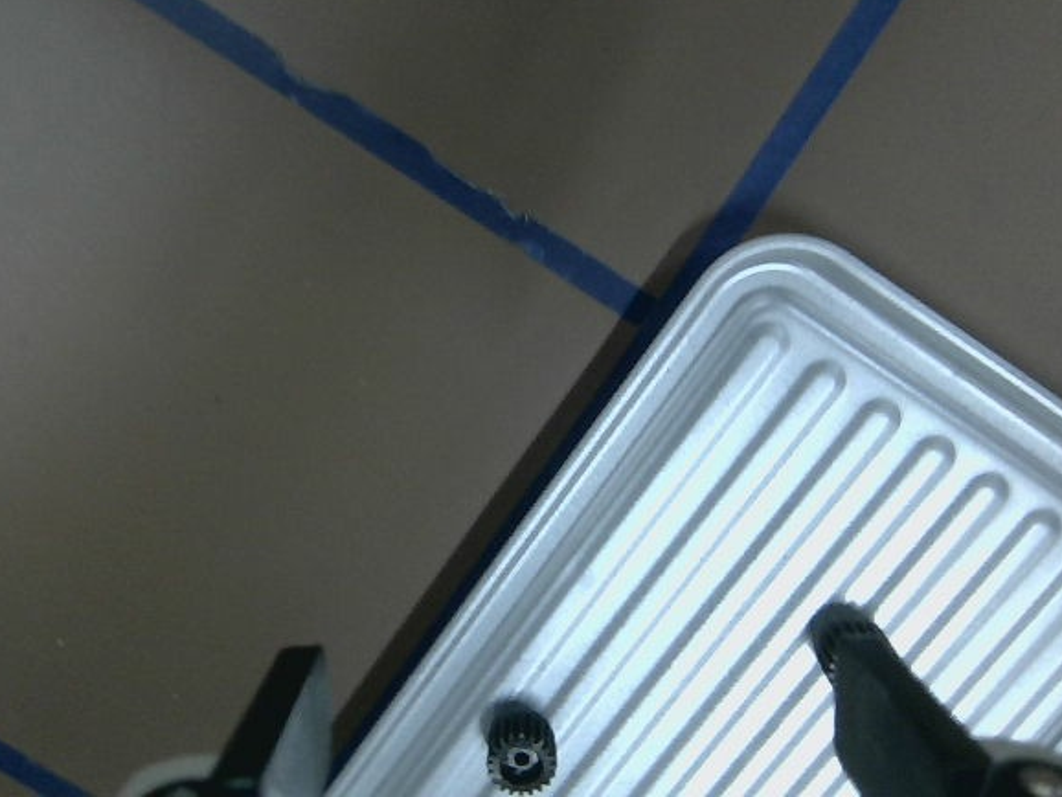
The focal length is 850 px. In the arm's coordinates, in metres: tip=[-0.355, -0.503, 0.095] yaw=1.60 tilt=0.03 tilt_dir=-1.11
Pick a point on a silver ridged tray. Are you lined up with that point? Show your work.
Silver ridged tray: at (803, 524)
Where the gripper would land: (562, 506)
Offset right in the picture ~ 0.073 m
Offset up in the picture ~ -0.007 m
Picture right, in the arm's axes = (cos(yaw), sin(yaw)) = (cos(1.60), sin(1.60)) = (-0.029, 1.000)
Picture up, in the arm's axes = (-sin(yaw), cos(yaw)) = (-1.000, -0.029)
Move = offset right * picture right + offset up * picture up = 0.073 * (-0.029, 1.000) + (-0.007) * (-1.000, -0.029) = (0.005, 0.073) m
New position = tip + move = (-0.355, -0.503) + (0.005, 0.073) = (-0.350, -0.430) m
Length of the move = sqrt(0.005**2 + 0.073**2) = 0.073 m
Lined up (within 0.02 m)? 0.073 >= 0.02, so no
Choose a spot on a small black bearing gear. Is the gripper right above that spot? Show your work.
Small black bearing gear: at (519, 763)
Where the gripper would land: (562, 506)
Offset right in the picture ~ -0.015 m
Offset up in the picture ~ -0.082 m
Picture right, in the arm's axes = (cos(yaw), sin(yaw)) = (cos(1.60), sin(1.60)) = (-0.029, 1.000)
Picture up, in the arm's axes = (-sin(yaw), cos(yaw)) = (-1.000, -0.029)
Move = offset right * picture right + offset up * picture up = -0.015 * (-0.029, 1.000) + (-0.082) * (-1.000, -0.029) = (0.082, -0.013) m
New position = tip + move = (-0.355, -0.503) + (0.082, -0.013) = (-0.273, -0.516) m
Length of the move = sqrt(0.082**2 + (-0.013)**2) = 0.083 m
Lined up (within 0.02 m)? 0.083 >= 0.02, so no
